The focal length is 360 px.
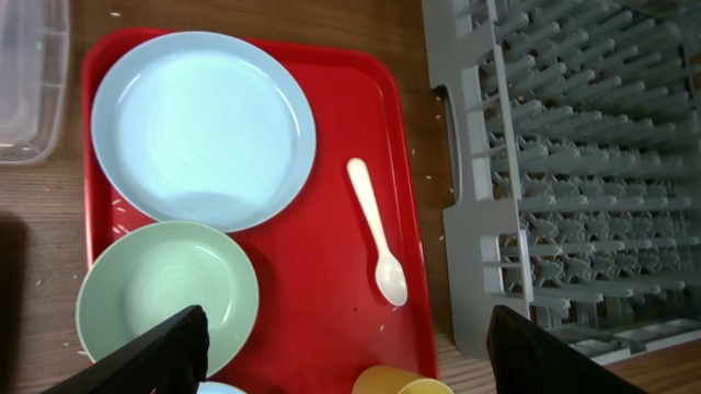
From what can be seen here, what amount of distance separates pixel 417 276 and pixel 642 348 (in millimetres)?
246

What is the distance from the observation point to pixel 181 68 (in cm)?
32.2

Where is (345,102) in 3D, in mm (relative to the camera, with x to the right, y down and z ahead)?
(-6, -105, 389)

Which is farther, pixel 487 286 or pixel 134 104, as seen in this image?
pixel 487 286

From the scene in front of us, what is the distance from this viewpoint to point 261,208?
0.33 meters

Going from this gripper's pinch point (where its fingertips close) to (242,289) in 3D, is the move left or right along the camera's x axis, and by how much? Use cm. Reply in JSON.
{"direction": "left", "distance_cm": 8.9}

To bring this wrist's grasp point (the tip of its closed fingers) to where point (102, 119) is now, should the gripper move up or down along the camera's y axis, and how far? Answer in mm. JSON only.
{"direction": "up", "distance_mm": 96}

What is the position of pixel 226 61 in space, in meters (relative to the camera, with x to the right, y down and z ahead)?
(-0.119, -0.130, 0.336)

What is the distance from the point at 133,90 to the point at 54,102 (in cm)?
5.8

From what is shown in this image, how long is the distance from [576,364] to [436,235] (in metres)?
0.35

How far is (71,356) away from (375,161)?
0.31 metres

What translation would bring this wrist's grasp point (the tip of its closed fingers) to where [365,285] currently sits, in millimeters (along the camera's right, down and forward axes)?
(15, 54, 267)

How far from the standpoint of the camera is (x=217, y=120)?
32.9cm

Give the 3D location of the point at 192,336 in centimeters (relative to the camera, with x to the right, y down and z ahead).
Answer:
(-3.9, 3.4, 8.6)

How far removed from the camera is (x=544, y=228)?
0.46 metres

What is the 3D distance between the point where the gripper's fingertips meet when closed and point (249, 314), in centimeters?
20.8

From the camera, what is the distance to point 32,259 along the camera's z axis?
265mm

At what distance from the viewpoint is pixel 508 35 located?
0.41m

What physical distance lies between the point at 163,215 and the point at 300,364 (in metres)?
0.18

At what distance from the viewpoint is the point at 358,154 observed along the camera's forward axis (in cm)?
38.4

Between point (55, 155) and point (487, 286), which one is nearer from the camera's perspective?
point (55, 155)

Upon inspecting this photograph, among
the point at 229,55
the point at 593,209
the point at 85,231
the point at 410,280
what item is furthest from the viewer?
the point at 593,209

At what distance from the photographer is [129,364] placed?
63 mm

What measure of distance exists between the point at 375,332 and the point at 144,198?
24.6 cm

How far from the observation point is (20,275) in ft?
0.86

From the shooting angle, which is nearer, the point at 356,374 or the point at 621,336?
the point at 356,374

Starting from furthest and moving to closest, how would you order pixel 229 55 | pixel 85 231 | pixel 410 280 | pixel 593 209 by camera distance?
pixel 593 209 → pixel 410 280 → pixel 229 55 → pixel 85 231
